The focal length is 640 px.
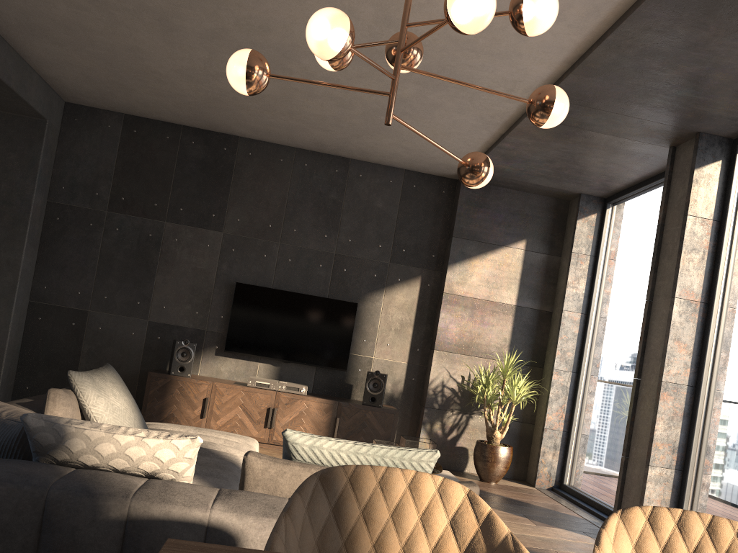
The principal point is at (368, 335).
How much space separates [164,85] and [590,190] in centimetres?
410

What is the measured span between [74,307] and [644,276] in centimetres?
542

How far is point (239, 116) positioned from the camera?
598 cm

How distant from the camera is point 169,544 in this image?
85 centimetres

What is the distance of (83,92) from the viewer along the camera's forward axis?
6.03 m

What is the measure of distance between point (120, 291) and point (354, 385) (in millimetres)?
2562

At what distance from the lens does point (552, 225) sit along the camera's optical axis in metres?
6.75

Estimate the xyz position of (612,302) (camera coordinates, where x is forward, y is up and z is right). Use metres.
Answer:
(6.02, 0.30, 2.31)

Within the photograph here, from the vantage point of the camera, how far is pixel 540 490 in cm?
624

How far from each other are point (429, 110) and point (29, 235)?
397cm

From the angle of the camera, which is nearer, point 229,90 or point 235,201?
point 229,90

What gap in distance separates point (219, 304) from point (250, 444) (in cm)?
268

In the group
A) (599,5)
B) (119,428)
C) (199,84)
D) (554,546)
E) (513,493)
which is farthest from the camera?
(513,493)

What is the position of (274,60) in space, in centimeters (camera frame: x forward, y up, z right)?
(465, 200, -69)

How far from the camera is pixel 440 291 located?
6758mm

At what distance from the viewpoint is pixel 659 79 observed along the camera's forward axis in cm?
390

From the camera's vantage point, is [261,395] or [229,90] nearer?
[229,90]

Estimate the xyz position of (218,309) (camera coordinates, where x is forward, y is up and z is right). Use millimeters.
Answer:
(6543, 263, -1552)

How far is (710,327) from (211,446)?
3.48m

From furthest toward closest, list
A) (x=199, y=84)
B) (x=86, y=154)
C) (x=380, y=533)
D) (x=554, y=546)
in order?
1. (x=86, y=154)
2. (x=199, y=84)
3. (x=554, y=546)
4. (x=380, y=533)

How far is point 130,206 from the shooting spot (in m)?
6.46

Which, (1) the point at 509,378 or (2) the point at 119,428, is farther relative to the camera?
(1) the point at 509,378

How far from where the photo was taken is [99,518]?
1.68 meters
